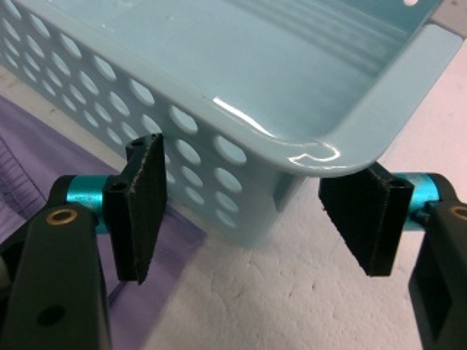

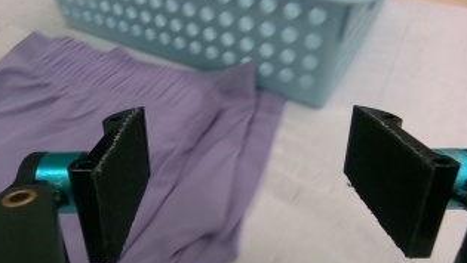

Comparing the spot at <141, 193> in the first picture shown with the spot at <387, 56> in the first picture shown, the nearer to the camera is the spot at <141, 193> in the first picture shown.
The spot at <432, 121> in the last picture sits 220 millimeters from the camera.
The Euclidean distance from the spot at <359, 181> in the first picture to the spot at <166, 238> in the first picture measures 84 millimeters.
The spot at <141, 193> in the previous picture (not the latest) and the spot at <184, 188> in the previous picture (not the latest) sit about 41 millimeters from each other.
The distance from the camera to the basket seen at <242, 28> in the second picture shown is 216 millimeters.
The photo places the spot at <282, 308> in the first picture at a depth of 126 millimeters.
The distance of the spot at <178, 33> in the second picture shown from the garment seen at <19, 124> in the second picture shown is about 133 millimeters.
